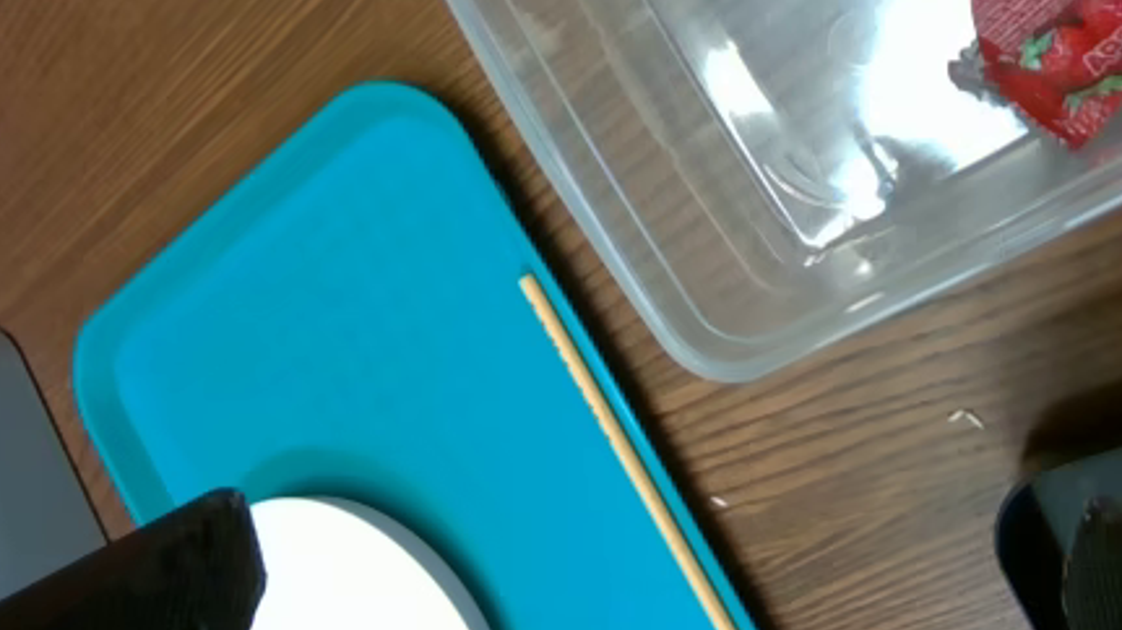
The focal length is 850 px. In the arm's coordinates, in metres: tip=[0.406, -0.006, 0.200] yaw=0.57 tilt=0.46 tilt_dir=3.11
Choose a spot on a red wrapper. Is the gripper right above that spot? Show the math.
Red wrapper: pixel (1086, 11)
Where the gripper would land: (892, 233)
Error right in the picture: about 0.050 m
Error up in the picture: about 0.069 m
Picture right, in the arm's axes = (cos(yaw), sin(yaw)) = (cos(0.57), sin(0.57)) = (0.842, 0.540)
Picture up, in the arm's axes = (-sin(yaw), cos(yaw)) = (-0.540, 0.842)
Move = error right * picture right + error up * picture up = 0.050 * (0.842, 0.540) + 0.069 * (-0.540, 0.842) = (0.005, 0.085) m
New position = tip + move = (0.406, -0.006) + (0.005, 0.085) = (0.411, 0.079) m
Distance to move = sqrt(0.005^2 + 0.085^2) = 0.085 m
Lined up (within 0.02 m)? 0.085 >= 0.02, so no
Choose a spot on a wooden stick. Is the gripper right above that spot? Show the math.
Wooden stick: pixel (529, 285)
Where the gripper would land: (892, 233)
Error right in the picture: about -0.135 m
Error up in the picture: about -0.030 m
Picture right, in the arm's axes = (cos(yaw), sin(yaw)) = (cos(0.57), sin(0.57)) = (0.842, 0.540)
Picture up, in the arm's axes = (-sin(yaw), cos(yaw)) = (-0.540, 0.842)
Move = error right * picture right + error up * picture up = -0.135 * (0.842, 0.540) + (-0.030) * (-0.540, 0.842) = (-0.097, -0.098) m
New position = tip + move = (0.406, -0.006) + (-0.097, -0.098) = (0.309, -0.104) m
Distance to move = sqrt((-0.097)^2 + (-0.098)^2) = 0.138 m
Lined up (within 0.02 m)? 0.138 >= 0.02, so no
